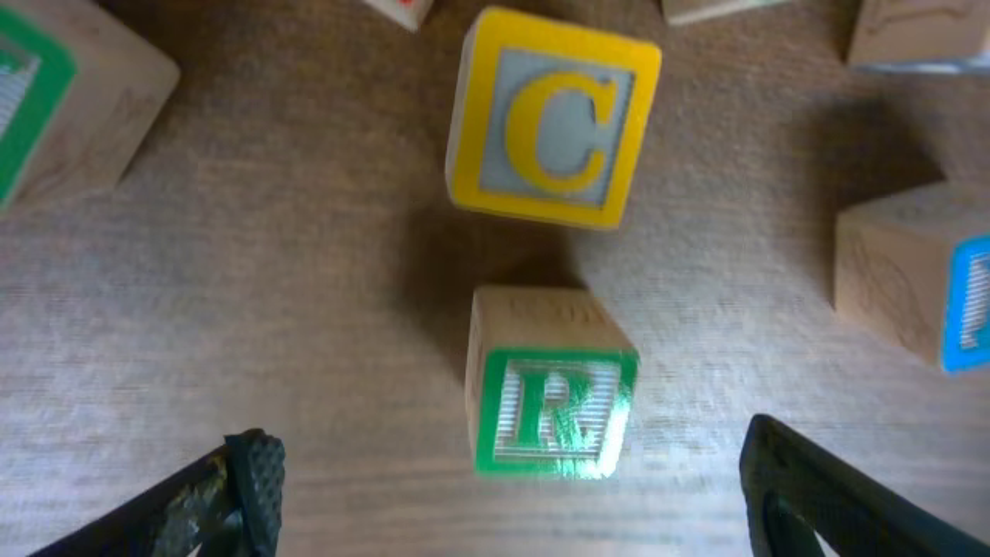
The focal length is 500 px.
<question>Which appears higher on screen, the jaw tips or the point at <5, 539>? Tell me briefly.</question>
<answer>The jaw tips are higher in the frame.</answer>
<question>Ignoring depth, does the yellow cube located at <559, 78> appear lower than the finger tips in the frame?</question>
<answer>No.</answer>
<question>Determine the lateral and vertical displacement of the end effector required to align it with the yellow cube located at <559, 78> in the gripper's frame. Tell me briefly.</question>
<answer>Shift 0.4 inches right and 2.6 inches up.</answer>
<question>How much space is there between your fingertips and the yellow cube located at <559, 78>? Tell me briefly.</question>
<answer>About 2.7 inches from the yellow cube located at <559, 78>.</answer>
